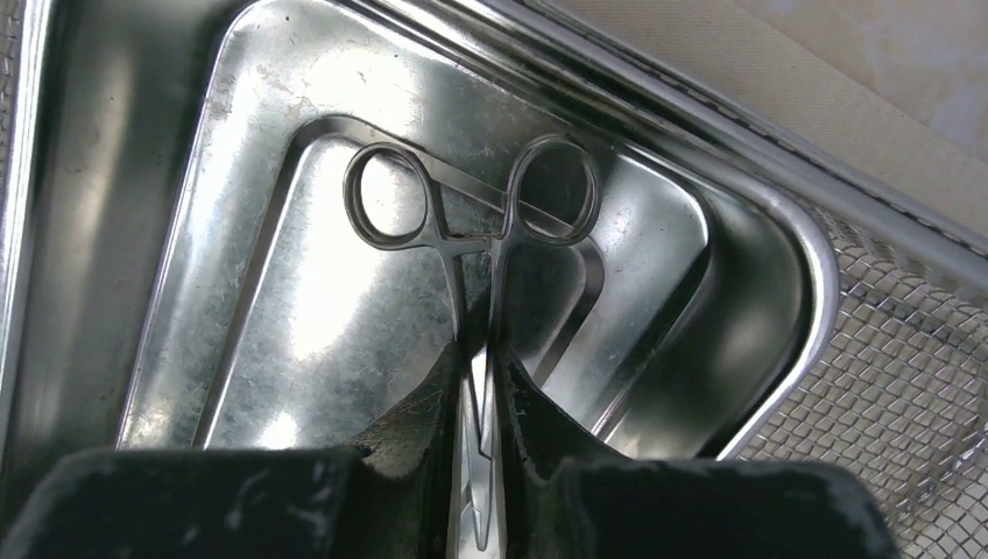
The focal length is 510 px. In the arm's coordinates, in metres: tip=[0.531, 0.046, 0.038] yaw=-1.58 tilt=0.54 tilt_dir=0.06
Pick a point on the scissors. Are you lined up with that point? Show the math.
Scissors: pixel (430, 235)
Spot straight below the gripper: (483, 333)
Error right in the image: about -0.015 m
Error up in the image: about 0.032 m
Image right, in the arm's axes = (cos(yaw), sin(yaw)) = (cos(-1.58), sin(-1.58)) = (-0.009, -1.000)
Image up, in the arm's axes = (-sin(yaw), cos(yaw)) = (1.000, -0.009)
Move = error right * image right + error up * image up = -0.015 * (-0.009, -1.000) + 0.032 * (1.000, -0.009) = (0.032, 0.015) m
New position = tip + move = (0.531, 0.046) + (0.032, 0.015) = (0.563, 0.061) m
Distance to move = sqrt(0.032^2 + 0.015^2) = 0.035 m
Lined up (within 0.02 m)? 0.035 >= 0.02, so no
